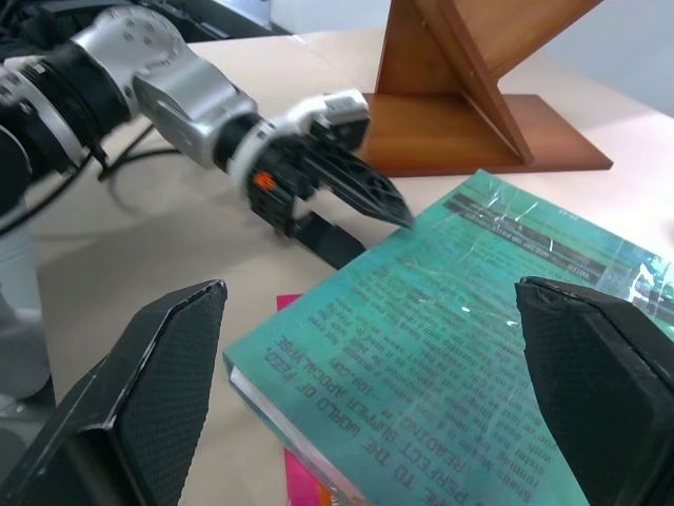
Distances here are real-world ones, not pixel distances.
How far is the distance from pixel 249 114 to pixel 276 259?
0.326 feet

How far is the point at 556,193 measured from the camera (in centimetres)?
38.6

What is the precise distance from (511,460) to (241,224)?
8.59 inches

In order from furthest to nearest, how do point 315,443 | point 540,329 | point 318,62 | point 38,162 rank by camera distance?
1. point 318,62
2. point 38,162
3. point 315,443
4. point 540,329

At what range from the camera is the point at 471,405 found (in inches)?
6.99

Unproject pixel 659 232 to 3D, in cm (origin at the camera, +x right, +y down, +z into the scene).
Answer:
(28.8, -1.8, 35.7)

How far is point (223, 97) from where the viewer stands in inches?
10.88

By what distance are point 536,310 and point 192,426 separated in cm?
7.6

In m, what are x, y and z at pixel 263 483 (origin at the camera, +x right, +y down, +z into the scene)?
(-0.030, 0.102, 0.183)

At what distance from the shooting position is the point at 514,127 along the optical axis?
0.388 m

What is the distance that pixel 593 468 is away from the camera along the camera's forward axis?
0.070 m

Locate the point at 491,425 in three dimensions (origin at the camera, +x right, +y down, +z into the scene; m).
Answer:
(0.067, 0.072, 0.172)

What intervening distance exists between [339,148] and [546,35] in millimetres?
224

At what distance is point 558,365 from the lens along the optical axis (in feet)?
0.265

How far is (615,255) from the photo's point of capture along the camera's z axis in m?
0.261

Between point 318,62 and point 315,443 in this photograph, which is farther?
point 318,62

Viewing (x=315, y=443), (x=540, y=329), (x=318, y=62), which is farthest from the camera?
(x=318, y=62)

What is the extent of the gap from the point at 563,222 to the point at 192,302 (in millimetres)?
272

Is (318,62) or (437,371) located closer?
(437,371)

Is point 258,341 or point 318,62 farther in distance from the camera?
point 318,62

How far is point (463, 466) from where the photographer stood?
0.159 meters

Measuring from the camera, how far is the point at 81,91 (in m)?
0.248

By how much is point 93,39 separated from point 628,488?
31.8 centimetres
